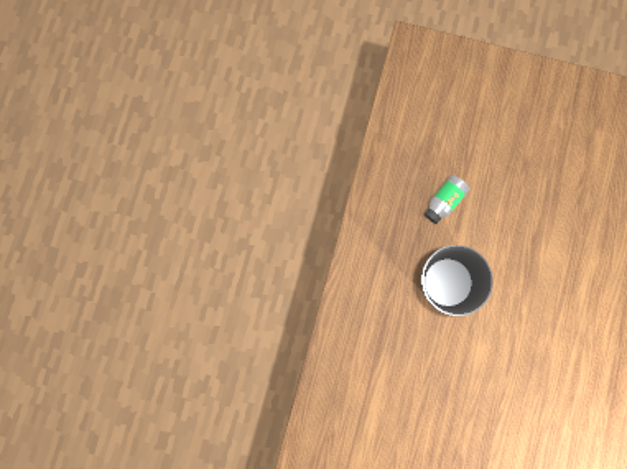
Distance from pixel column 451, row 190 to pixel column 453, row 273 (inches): 6.2
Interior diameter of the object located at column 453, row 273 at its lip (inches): 4.5
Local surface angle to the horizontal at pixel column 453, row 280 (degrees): 0
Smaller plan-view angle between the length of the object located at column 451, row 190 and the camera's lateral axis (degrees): 50
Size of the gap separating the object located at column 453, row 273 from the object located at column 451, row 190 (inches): 2.2
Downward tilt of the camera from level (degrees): 82
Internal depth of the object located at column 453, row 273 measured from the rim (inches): 3.8
